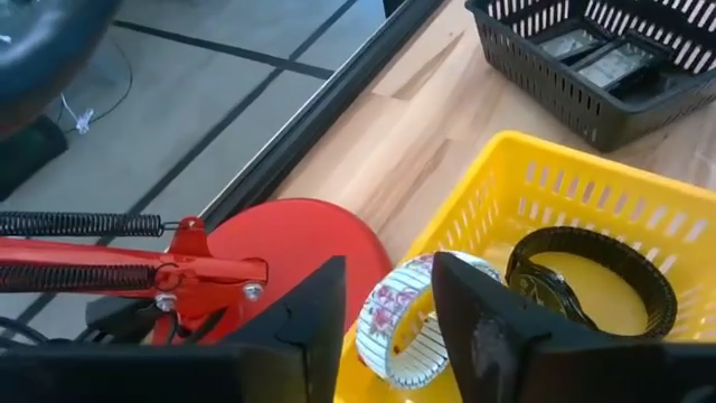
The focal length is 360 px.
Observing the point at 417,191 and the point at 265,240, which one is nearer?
the point at 265,240

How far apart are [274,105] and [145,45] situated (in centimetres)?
162.0

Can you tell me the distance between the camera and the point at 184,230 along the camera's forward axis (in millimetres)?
152

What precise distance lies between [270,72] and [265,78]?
5.5 centimetres

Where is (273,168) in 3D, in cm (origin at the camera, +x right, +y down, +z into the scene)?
(-6.8, -2.8, 28.2)

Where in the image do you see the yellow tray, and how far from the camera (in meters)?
(582, 196), 0.176 meters

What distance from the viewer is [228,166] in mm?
1651

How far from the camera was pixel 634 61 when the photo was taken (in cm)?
24.8

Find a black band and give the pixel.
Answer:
[592,274]

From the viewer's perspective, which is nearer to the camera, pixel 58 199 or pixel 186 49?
pixel 58 199

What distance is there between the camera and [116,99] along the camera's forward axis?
7.630ft

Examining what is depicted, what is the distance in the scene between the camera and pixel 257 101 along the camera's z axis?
74.51 inches

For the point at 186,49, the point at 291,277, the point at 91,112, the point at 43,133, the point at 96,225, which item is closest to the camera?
the point at 96,225

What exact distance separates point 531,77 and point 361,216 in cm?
15.1

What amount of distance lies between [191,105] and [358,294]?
2.177 meters

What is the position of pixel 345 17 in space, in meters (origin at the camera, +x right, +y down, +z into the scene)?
(-0.092, -1.119, 2.152)

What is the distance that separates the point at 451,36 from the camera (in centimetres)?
34.0

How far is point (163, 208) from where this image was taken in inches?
63.46

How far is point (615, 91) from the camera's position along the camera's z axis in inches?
9.49
